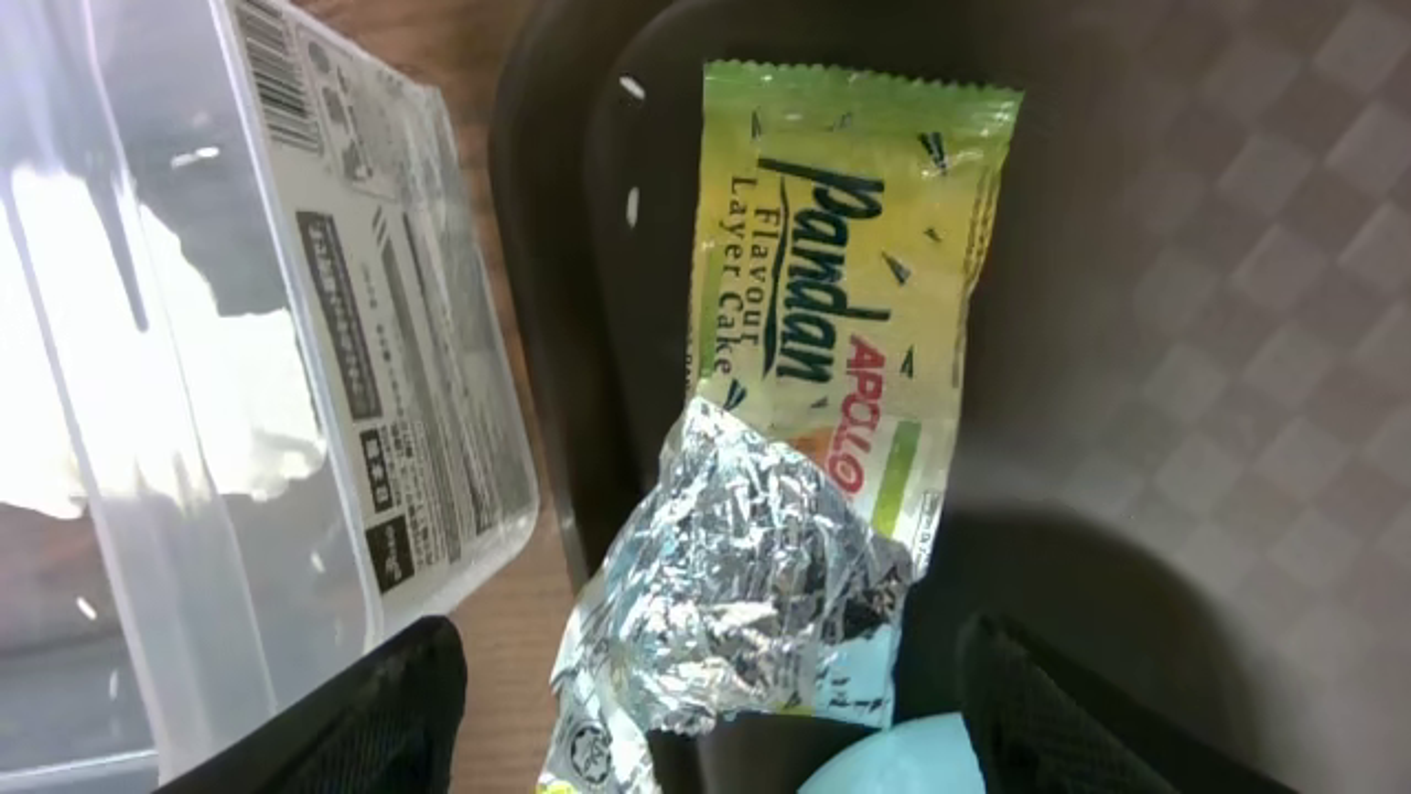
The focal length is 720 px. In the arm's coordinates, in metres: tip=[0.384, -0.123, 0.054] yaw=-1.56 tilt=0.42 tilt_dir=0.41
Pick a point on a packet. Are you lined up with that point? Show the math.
Packet: at (849, 265)
Where the gripper would land: (727, 595)
Offset right in the image ≈ 0.019 m
Offset up in the image ≈ 0.056 m
Image right, in the arm's axes = (cos(yaw), sin(yaw)) = (cos(-1.56), sin(-1.56)) = (0.011, -1.000)
Image up, in the arm's axes = (-sin(yaw), cos(yaw)) = (1.000, 0.011)
Move = offset right · image right + offset up · image up = 0.019 · (0.011, -1.000) + 0.056 · (1.000, 0.011) = (0.056, -0.018) m
Target = tip + move = (0.384, -0.123) + (0.056, -0.018) = (0.440, -0.141) m
Length of the move = √(0.056² + (-0.018)²) = 0.059 m
Lined up (within 0.02 m)? 0.059 ≥ 0.02, so no
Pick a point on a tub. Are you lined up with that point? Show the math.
Tub: at (243, 331)
Where the gripper would land: (727, 595)
Offset right in the image ≈ -0.054 m
Offset up in the image ≈ 0.042 m
Image right, in the arm's axes = (cos(yaw), sin(yaw)) = (cos(-1.56), sin(-1.56)) = (0.011, -1.000)
Image up, in the arm's axes = (-sin(yaw), cos(yaw)) = (1.000, 0.011)
Move = offset right · image right + offset up · image up = -0.054 · (0.011, -1.000) + 0.042 · (1.000, 0.011) = (0.041, 0.054) m
Target = tip + move = (0.384, -0.123) + (0.041, 0.054) = (0.425, -0.069) m
Length of the move = √(0.041² + 0.054²) = 0.068 m
Lined up (within 0.02 m)? 0.068 ≥ 0.02, so no
